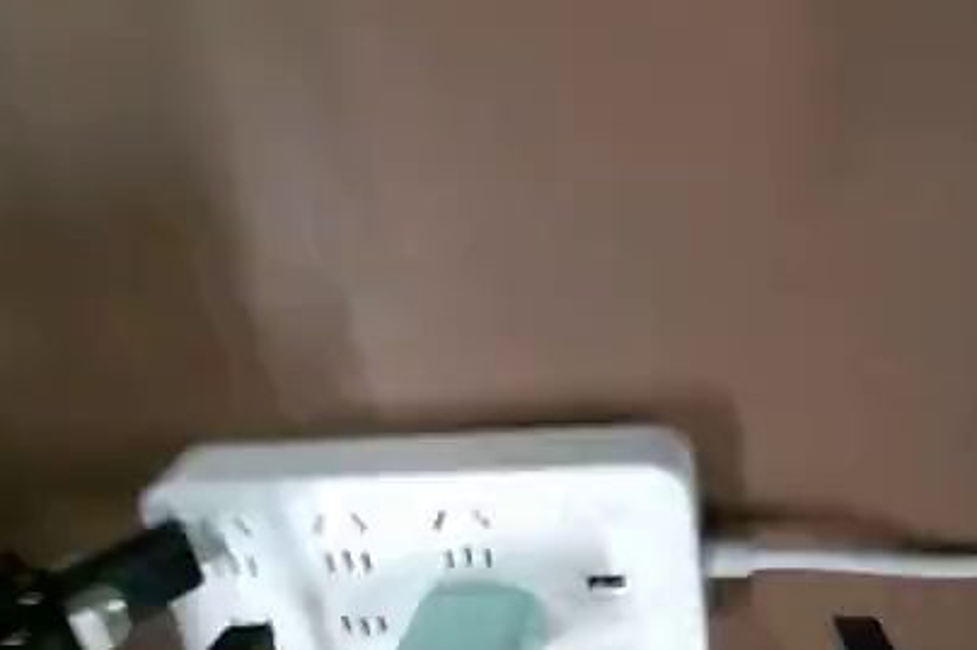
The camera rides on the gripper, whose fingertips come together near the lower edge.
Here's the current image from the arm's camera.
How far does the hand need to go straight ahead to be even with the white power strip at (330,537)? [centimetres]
14.5cm
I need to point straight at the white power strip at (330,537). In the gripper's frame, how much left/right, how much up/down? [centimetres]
Left 8.5cm / down 3.9cm
